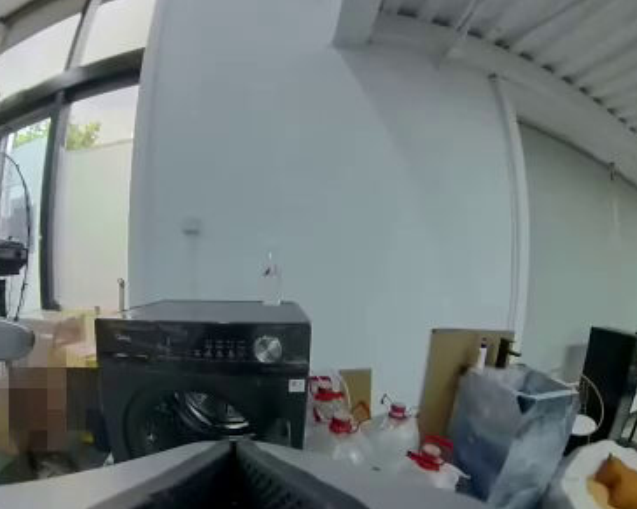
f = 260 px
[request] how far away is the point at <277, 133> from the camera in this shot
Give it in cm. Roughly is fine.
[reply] Approximately 148 cm.
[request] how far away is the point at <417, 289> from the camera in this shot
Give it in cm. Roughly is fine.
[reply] Approximately 153 cm.
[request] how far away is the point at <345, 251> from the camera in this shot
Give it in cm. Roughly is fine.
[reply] Approximately 148 cm.
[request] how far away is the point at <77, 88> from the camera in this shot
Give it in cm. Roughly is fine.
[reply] Approximately 155 cm.
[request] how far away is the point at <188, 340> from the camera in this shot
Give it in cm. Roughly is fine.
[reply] Approximately 57 cm.
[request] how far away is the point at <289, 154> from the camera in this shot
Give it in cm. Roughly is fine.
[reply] Approximately 148 cm.
